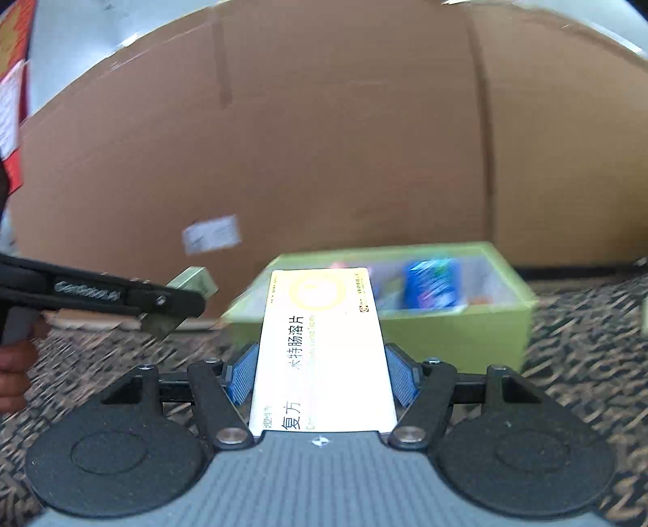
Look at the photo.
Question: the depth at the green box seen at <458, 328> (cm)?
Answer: Its depth is about 23.9 cm.

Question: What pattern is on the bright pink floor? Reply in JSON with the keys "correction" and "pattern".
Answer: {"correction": "The floor is not bright pink; it is dark grey and beige.", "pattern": "mottled, with short dark and light streaks"}

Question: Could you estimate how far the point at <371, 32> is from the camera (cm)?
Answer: Somewhere near 29.7 cm.

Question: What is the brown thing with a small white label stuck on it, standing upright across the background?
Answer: It is a large sheet of cardboard.

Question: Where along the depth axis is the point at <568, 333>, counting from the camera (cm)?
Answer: Its depth is about 27.4 cm.

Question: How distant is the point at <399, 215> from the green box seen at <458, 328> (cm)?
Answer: It comes to 20.5 cm.

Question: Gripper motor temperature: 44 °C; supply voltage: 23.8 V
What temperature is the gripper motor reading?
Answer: The gripper motor is reading 44 °C.

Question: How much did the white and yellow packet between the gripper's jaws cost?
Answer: I can't tell its price from the photo.

